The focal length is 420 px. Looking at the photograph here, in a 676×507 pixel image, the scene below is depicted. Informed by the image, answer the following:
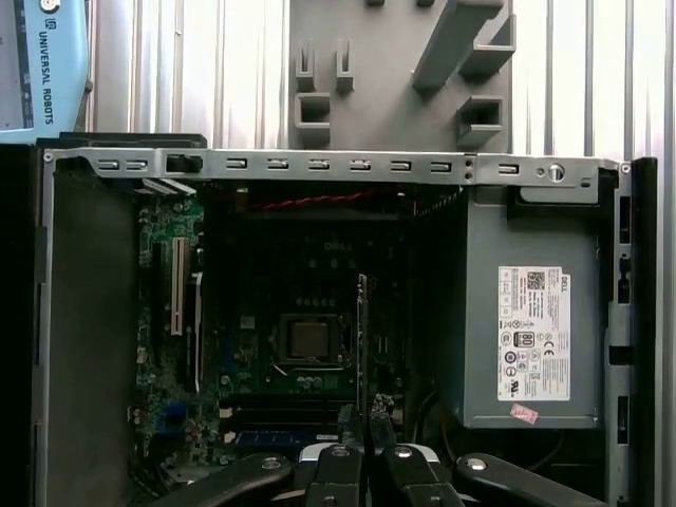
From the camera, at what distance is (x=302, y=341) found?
14.70 inches

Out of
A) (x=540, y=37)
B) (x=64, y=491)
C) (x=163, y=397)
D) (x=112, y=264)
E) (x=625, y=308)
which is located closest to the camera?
(x=625, y=308)

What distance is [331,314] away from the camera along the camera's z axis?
37.6 centimetres

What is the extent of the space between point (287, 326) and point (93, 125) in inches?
10.43

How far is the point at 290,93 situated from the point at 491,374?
0.301m

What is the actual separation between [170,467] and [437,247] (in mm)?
301

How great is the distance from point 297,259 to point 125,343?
164 millimetres

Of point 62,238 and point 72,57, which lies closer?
point 62,238

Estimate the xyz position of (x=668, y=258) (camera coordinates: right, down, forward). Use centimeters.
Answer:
(31.8, -0.1, 39.7)

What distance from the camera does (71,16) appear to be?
0.354m

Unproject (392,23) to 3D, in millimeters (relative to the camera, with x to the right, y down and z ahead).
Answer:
(53, -222, 392)

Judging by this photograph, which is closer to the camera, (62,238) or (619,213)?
(619,213)

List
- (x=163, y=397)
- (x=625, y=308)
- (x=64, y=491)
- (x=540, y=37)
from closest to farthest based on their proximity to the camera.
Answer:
(x=625, y=308) → (x=64, y=491) → (x=163, y=397) → (x=540, y=37)

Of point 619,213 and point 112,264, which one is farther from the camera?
point 112,264

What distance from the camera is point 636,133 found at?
1.308 ft

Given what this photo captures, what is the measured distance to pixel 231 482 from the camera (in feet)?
0.314

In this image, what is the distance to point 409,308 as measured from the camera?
1.254 ft

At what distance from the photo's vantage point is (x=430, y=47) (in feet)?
1.061

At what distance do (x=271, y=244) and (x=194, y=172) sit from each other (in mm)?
160

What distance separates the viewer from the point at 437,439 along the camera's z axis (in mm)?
386

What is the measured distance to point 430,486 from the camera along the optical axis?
94mm

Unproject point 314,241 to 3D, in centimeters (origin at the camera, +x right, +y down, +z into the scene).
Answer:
(-2.0, -1.6, 37.9)

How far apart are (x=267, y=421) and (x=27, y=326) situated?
0.210m
